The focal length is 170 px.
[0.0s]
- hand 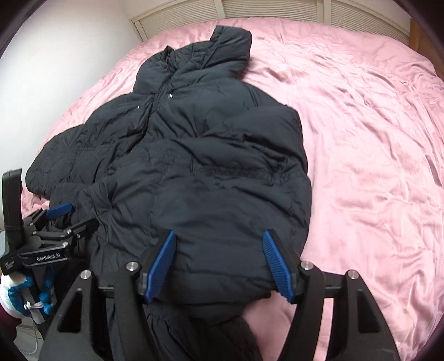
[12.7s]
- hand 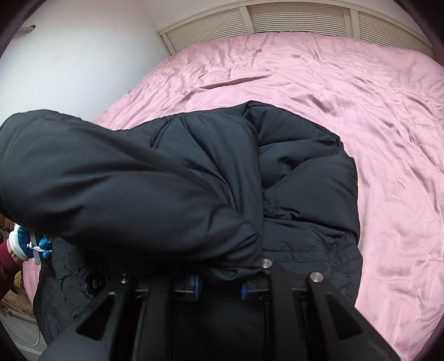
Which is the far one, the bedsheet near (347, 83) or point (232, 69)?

point (232, 69)

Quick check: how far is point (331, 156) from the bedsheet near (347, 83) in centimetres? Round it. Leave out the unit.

33

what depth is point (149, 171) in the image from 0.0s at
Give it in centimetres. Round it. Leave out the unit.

15

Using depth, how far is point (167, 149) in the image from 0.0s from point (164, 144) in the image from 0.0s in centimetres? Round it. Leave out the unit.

1

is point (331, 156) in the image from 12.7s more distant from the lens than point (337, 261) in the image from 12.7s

Yes.

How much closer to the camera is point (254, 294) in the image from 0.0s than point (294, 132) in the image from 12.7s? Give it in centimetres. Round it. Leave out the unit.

6

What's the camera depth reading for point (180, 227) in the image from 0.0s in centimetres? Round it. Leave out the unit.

13

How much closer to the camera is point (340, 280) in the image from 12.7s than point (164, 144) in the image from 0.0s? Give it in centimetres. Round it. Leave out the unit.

9

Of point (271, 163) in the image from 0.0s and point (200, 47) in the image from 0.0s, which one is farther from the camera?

point (200, 47) in the image from 0.0s

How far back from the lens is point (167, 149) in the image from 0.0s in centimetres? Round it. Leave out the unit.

17

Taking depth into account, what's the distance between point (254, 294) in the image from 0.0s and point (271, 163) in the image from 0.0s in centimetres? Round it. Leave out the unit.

12

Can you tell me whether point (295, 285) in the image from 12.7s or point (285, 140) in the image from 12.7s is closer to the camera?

point (295, 285) in the image from 12.7s

